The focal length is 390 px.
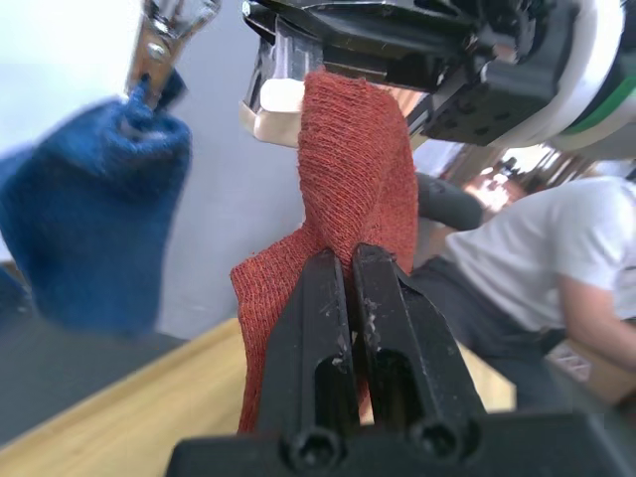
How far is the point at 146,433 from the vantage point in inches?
9.81

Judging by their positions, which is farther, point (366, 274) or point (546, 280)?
point (546, 280)

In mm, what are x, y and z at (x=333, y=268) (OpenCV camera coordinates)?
(3, 7, 88)

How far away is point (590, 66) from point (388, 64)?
65mm

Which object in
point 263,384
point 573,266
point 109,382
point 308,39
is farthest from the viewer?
point 573,266

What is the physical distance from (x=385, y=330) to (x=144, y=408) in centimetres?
25.1

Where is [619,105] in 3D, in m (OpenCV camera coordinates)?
(0.114, -0.050, 0.148)

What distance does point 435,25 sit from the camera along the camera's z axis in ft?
0.41

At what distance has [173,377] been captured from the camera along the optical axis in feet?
0.95

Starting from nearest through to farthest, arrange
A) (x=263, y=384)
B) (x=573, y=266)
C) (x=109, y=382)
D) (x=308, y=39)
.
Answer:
1. (x=263, y=384)
2. (x=308, y=39)
3. (x=109, y=382)
4. (x=573, y=266)

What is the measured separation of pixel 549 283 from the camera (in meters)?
0.88

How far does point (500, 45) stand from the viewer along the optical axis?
12.6 centimetres

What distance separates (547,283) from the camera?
2.888 feet

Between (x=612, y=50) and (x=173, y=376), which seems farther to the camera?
(x=173, y=376)

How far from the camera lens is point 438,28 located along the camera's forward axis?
12.5 centimetres

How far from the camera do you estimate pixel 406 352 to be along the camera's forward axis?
0.06 metres

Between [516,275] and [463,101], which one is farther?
[516,275]

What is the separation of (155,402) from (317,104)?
25.0cm

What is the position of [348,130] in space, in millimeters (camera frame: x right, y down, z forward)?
(7, -26, 96)

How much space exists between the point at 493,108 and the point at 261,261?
98 mm

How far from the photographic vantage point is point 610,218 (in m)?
0.81

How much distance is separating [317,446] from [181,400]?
26.2 centimetres

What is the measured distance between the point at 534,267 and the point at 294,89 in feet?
3.03
